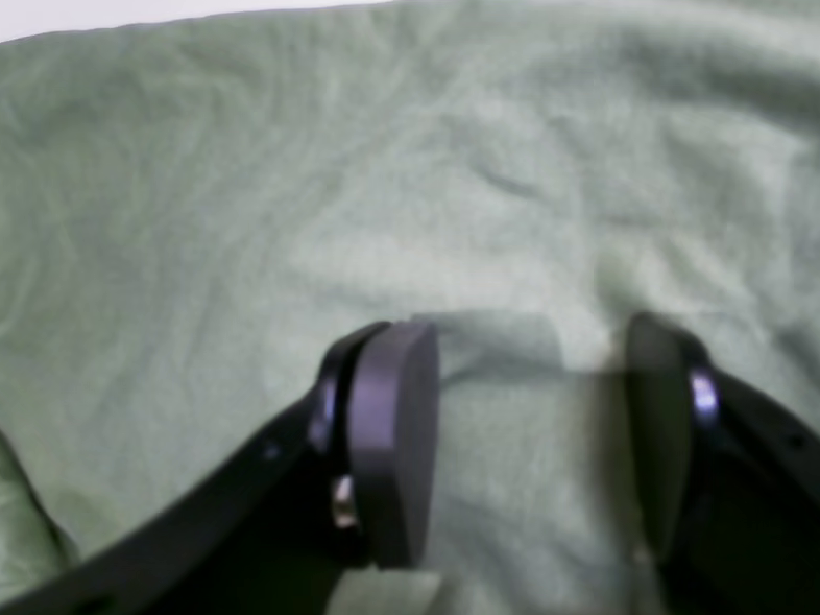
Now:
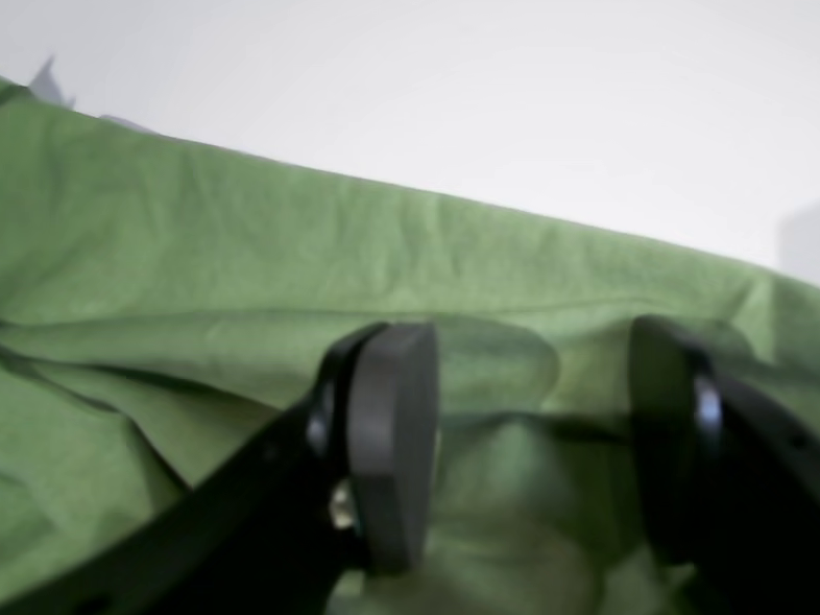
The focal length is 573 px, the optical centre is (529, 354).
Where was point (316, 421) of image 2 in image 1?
on the gripper
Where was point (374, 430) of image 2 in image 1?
moved
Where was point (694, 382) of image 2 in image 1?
on the gripper
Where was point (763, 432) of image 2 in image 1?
on the gripper
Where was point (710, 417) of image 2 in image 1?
on the gripper
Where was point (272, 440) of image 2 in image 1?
on the gripper
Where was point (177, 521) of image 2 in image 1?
on the gripper
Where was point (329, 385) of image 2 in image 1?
on the gripper
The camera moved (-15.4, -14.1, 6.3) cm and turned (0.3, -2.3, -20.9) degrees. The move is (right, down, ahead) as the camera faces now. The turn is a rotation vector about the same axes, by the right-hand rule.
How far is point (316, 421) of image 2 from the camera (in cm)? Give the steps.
In image 1: it moves with the camera, so can't triangulate
Depth by eye ~ 8.1 cm
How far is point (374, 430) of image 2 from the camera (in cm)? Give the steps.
In image 1: it moved, so can't triangulate
Depth by eye ~ 8.0 cm
